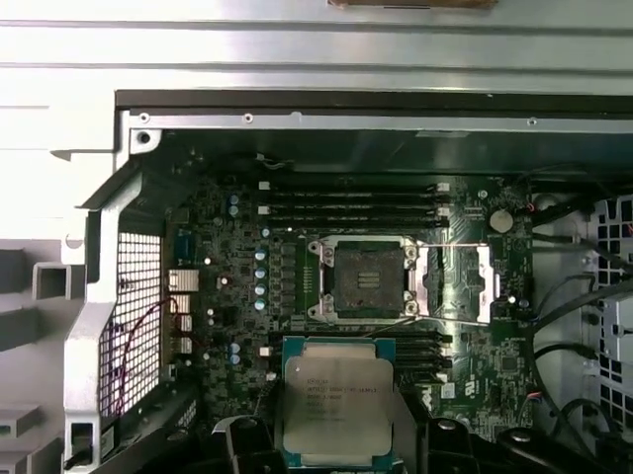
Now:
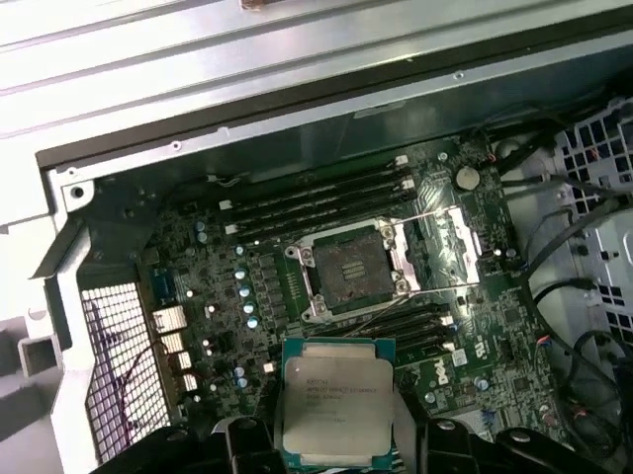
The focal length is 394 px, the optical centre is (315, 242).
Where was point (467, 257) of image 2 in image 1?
[483, 296]
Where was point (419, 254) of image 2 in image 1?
[436, 281]
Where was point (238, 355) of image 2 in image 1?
[238, 331]
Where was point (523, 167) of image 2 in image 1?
[556, 224]
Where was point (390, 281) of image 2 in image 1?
[401, 300]
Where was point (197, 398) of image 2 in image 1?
[188, 362]
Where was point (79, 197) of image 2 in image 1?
[144, 143]
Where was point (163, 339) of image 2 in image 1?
[173, 297]
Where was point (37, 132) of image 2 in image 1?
[101, 70]
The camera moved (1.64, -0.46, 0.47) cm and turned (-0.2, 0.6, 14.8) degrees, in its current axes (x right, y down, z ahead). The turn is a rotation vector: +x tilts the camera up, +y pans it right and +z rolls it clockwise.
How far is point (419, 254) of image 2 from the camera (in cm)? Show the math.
In image 1: (436, 281)
Lens distortion: small
Corrected for the turn = (436, 281) rotated by (0.2, -0.6, -14.8) degrees = (437, 248)
Disparity in x = 437 − 419 = 18 px
Pixels from centre = 437 − 315 = 122 px
Depth = (focal length × move right − pixels from centre × move ahead) ÷ disparity = (394 × 1.64 − 122 × 0.47) ÷ 18 = (646.16 − 57.34) ÷ 18 = 588.82 ÷ 18 = 32.7 cm
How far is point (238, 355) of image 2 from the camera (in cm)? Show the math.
In image 1: (238, 331)
Lens distortion: small
Corrected for the turn = (238, 331) rotated by (0.2, -0.6, -14.8) degrees = (259, 347)
Disparity in x = 259 − 238 = 21 px
Pixels from centre = 259 − 315 = -56 px
Depth = (focal length × move right − pixels from centre × move ahead) ÷ disparity = (394 × 1.64 − (-56) × 0.47) ÷ 21 = (646.16 − (-26.32)) ÷ 21 = 672.48 ÷ 21 = 32.0 cm
